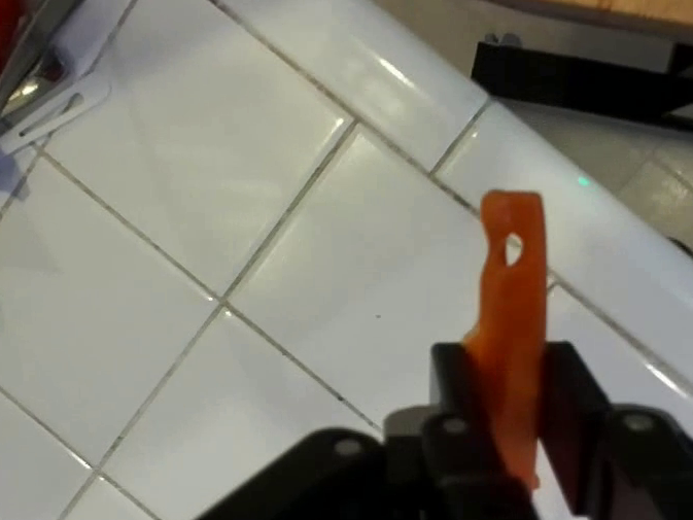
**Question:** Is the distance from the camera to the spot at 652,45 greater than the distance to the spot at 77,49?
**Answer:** Yes

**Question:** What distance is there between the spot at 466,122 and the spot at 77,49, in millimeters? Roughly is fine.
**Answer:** Just about 182 mm.

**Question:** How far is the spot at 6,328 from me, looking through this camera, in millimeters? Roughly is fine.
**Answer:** Estimated at 381 mm.

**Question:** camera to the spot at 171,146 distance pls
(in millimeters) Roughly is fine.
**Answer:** 353 mm or so.

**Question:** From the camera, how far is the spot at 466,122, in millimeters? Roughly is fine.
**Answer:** Around 325 mm.

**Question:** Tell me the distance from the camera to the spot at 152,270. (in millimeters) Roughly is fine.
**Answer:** 361 mm.

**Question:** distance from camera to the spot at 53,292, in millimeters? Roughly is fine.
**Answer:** About 374 mm.

